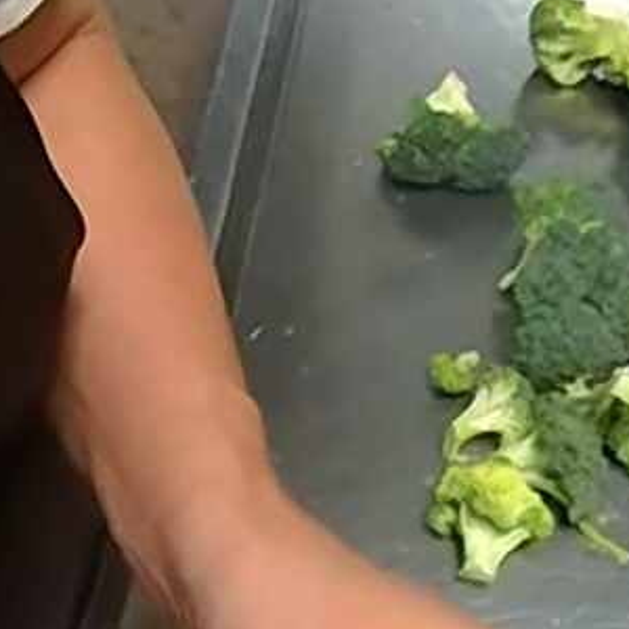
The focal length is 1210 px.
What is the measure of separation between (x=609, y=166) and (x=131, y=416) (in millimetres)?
374

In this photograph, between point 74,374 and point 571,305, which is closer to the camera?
point 74,374

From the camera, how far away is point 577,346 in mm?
514

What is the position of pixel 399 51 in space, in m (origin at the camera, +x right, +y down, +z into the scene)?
(0.046, -0.143, 0.674)

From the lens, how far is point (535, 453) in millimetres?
491

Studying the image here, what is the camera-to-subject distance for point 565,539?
488 millimetres

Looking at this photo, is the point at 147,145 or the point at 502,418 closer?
the point at 147,145

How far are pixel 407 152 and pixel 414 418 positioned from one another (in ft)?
0.444

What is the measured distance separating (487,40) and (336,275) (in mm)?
167

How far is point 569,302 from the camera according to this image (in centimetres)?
50.8

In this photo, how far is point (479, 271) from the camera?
0.581 meters

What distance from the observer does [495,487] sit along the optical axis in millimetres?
471

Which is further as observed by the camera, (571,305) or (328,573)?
(571,305)

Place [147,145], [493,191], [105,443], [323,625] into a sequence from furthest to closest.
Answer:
[493,191]
[147,145]
[105,443]
[323,625]

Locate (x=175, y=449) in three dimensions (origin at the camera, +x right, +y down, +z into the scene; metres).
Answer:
(-0.035, 0.034, 0.305)

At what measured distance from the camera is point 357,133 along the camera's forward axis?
641 mm

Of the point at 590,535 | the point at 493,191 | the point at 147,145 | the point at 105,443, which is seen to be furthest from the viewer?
the point at 493,191

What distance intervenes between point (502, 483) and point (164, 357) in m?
0.197

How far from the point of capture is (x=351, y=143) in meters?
0.638

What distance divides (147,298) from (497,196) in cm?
30.5

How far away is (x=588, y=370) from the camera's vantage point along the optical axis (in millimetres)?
517

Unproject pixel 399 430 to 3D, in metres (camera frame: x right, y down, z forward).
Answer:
(0.038, 0.052, 0.541)

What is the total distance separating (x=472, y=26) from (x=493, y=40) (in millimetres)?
17
